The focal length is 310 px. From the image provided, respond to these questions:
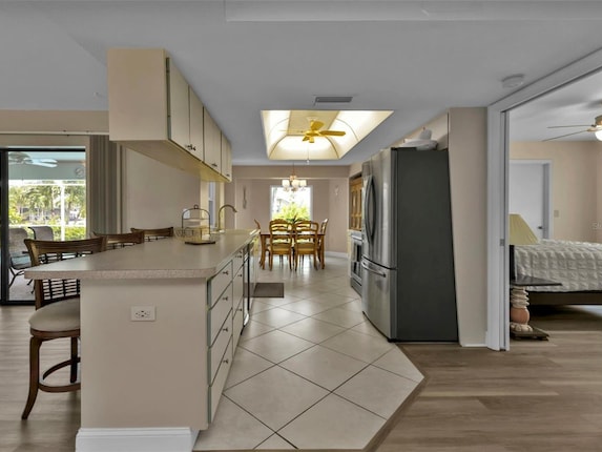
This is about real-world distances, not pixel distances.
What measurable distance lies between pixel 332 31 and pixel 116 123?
4.39 feet

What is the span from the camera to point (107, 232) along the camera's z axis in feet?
12.8

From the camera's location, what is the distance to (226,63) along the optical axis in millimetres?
1997

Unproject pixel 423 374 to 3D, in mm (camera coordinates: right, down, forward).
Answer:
(883, 1071, 2279)

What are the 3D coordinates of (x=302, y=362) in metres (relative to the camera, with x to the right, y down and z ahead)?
(0.01, 1.05, 2.42)

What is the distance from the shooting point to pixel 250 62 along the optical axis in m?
1.98

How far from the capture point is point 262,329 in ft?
10.1

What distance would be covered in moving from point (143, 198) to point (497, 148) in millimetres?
3983

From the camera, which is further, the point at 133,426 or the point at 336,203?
the point at 336,203

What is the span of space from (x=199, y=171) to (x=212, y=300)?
7.65ft

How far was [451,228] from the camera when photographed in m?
2.86

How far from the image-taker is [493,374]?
2310 millimetres

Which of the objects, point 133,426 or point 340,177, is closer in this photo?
point 133,426

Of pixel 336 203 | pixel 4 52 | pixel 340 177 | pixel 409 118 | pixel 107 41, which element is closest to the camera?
pixel 107 41

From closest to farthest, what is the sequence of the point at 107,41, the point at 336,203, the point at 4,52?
the point at 107,41
the point at 4,52
the point at 336,203

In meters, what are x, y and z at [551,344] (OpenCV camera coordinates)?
(2.25, 1.07, 2.88)

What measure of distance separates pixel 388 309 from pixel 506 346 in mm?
1033

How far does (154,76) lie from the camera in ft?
6.06

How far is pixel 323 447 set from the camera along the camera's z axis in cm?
154

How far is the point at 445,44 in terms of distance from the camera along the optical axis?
1793 mm

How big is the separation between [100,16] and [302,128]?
4.21m

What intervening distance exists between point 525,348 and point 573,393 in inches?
29.7

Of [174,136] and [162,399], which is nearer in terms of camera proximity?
[162,399]
